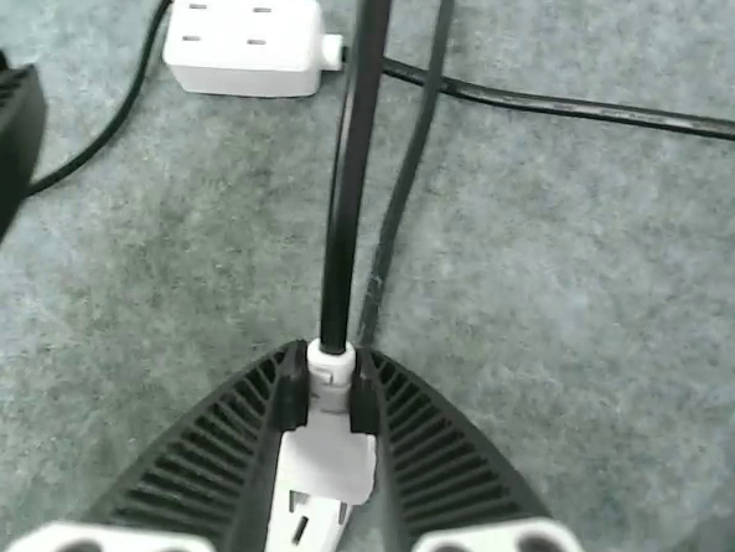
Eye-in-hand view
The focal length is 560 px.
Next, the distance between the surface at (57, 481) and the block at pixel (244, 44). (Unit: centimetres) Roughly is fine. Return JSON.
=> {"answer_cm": 16}
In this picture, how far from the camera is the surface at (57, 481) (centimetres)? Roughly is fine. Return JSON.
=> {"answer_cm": 18}
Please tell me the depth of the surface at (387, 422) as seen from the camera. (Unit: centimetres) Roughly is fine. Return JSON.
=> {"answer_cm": 11}
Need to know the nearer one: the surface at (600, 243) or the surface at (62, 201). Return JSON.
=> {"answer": "surface at (600, 243)"}
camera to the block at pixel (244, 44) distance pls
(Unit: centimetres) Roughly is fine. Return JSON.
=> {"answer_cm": 19}
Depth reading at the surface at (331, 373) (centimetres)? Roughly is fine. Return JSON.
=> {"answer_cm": 12}
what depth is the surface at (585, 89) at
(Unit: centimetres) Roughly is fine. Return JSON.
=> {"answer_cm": 19}
